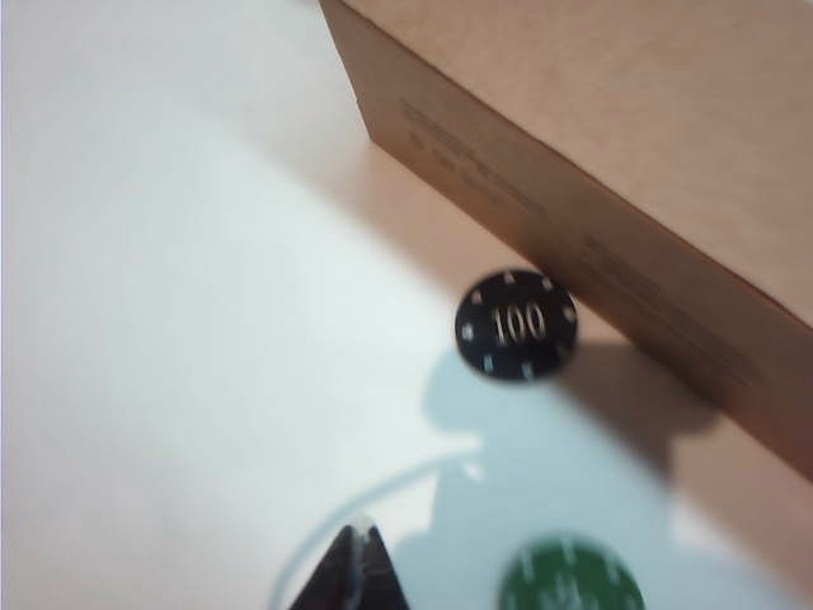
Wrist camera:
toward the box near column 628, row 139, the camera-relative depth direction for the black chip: closer
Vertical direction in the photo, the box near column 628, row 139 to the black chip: down.
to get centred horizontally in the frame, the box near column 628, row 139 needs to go left.
